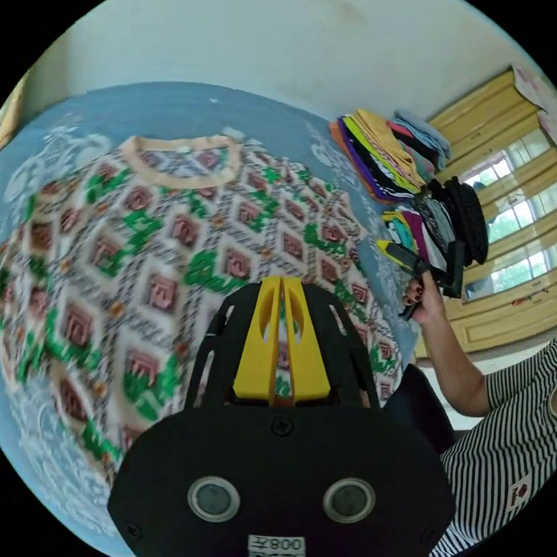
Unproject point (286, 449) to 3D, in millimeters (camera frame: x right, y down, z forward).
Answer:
(2, 48, 39)

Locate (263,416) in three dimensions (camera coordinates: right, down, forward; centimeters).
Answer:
(-0.5, 4.2, 4.8)

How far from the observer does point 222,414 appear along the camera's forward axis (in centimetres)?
4.8

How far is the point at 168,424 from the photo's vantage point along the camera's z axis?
0.043 metres

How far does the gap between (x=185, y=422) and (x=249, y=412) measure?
21 millimetres

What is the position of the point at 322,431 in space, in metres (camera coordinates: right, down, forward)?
(0.013, 0.045, 0.043)

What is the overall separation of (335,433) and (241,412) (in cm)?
3.0

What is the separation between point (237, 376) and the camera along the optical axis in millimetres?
65

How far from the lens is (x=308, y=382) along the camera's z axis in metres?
0.063

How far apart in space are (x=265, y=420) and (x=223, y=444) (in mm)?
15

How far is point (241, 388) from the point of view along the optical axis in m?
0.061

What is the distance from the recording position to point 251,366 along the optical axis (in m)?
0.069

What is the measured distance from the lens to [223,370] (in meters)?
0.067

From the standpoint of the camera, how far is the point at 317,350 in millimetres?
74

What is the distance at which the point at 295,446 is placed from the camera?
4.0 centimetres
